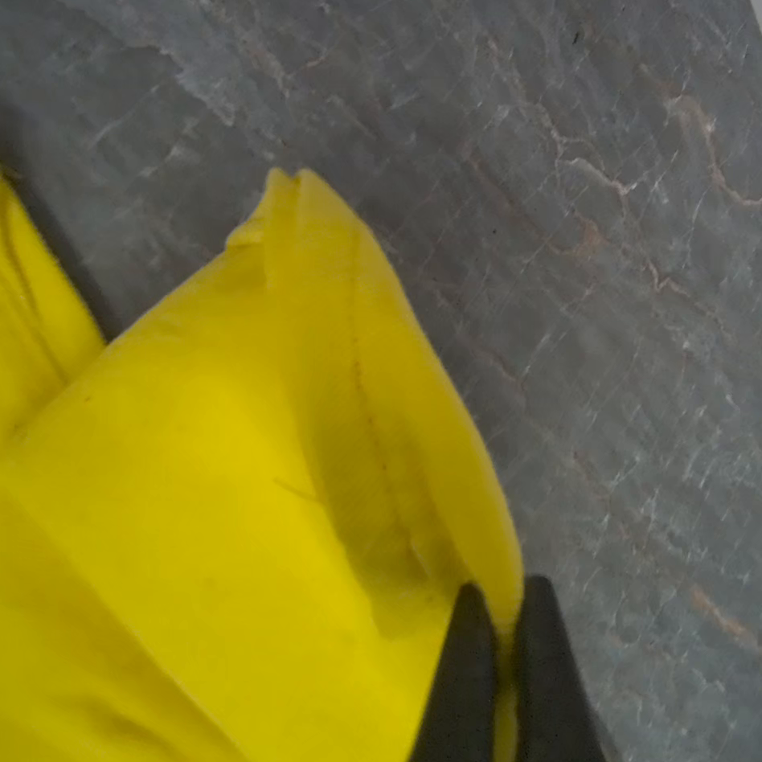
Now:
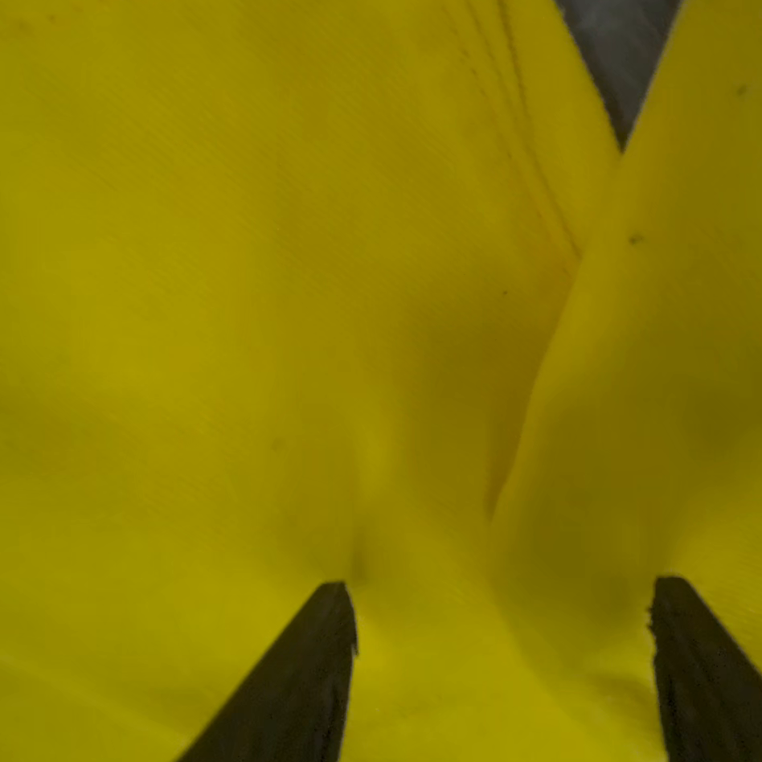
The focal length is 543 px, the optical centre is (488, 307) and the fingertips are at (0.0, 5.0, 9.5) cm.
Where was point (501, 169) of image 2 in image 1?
[14, 351]
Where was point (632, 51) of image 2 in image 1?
[120, 275]
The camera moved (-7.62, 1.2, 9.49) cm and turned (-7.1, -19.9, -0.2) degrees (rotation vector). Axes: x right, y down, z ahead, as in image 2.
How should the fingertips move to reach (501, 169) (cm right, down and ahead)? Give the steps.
In image 1: (14, 351)
Lens distortion: small
Without the rotation = (14, 351) rotated by (7.1, 19.9, 0.2) degrees = (278, 280)
Shift in x = 278 - 501 = -223 px
Pixels from centre = 278 - 488 = -210 px
Depth = (focal length × move right - pixels from centre × move ahead) / shift = (543 × (-7.62) - (-210) × 9.49) / (-223) = (-4137.66 - (-1992.9)) / (-223) = -2144.76 / (-223) = 9.6 cm
Right of the camera ≈ 0.2 cm
Down from the camera ≈ -2.3 cm
Offset = (right, down, depth) - fingertips = (0.2, -2.3, 9.6) - (0.0, 5.0, 9.5) = (0.2, -7.3, 0.1) cm
Would the fingertips close on that exact spot? no
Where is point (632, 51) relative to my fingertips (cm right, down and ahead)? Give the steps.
In image 1: (120, 275)
Lens distortion: small
Without the rotation = (120, 275) rotated by (7.1, 19.9, 0.2) degrees = (348, 215)
Shift in x = 348 - 632 = -284 px
Pixels from centre = 348 - 488 = -140 px
Depth = (focal length × move right - pixels from centre × move ahead) / shift = (543 × (-7.62) - (-140) × 9.49) / (-284) = (-4137.66 - (-1328.6)) / (-284) = -2809.06 / (-284) = 9.9 cm
Right of the camera ≈ 2.6 cm
Down from the camera ≈ -4.4 cm
Offset = (right, down, depth) - fingertips = (2.6, -4.4, 9.9) - (0.0, 5.0, 9.5) = (2.6, -9.4, 0.4) cm
Would the fingertips close on that exact spot? no
